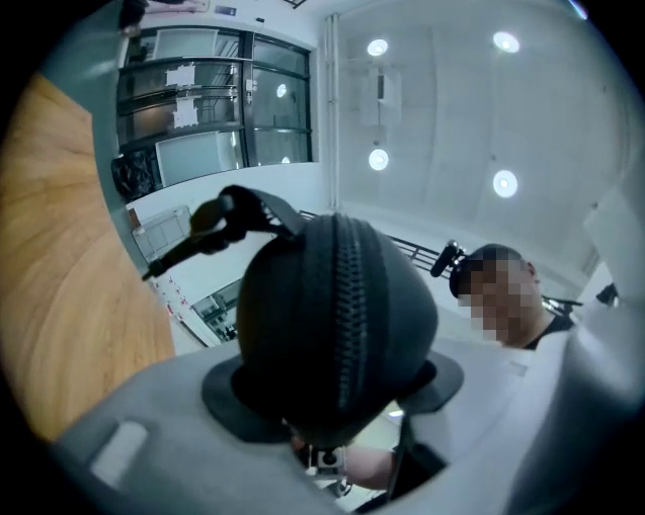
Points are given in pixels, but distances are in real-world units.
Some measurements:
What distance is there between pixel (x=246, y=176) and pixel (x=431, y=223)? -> 442.5 cm
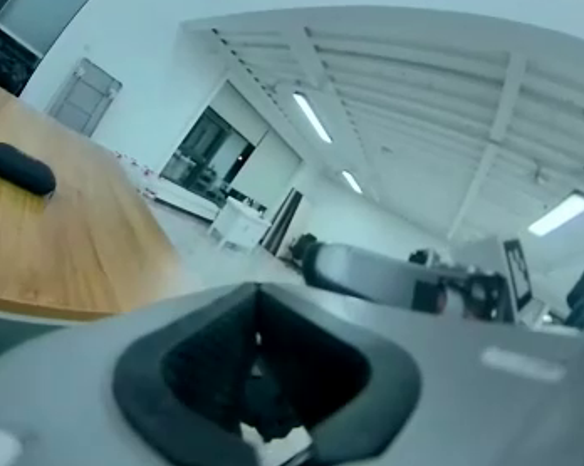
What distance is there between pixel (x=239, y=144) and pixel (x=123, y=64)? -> 276.9 cm
